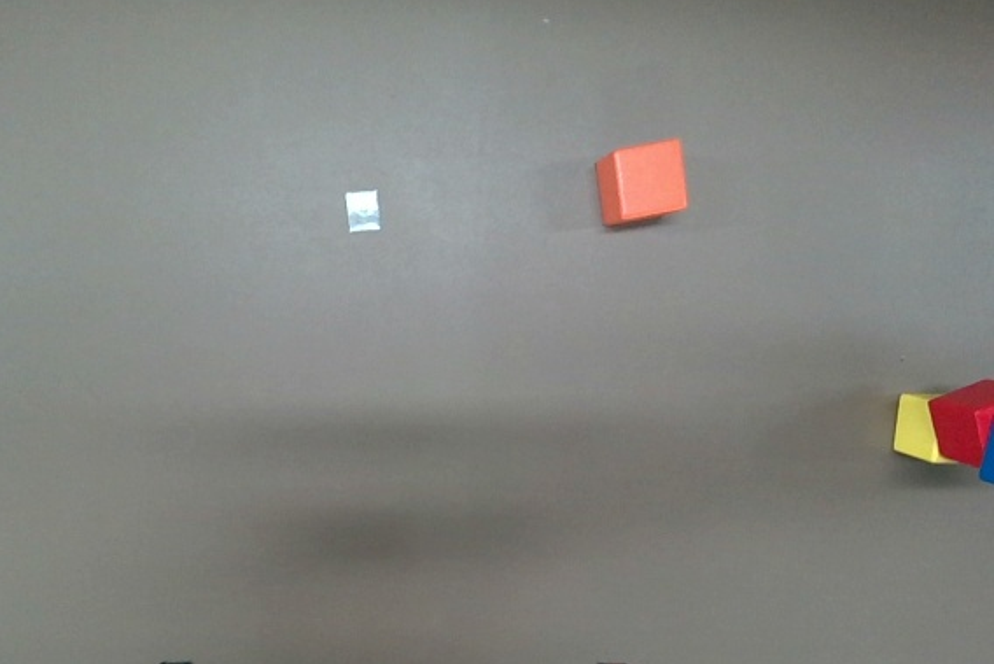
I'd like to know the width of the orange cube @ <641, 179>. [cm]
6.2cm

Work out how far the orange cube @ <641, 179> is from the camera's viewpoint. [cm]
48.7cm

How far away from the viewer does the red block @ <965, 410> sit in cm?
50.1cm

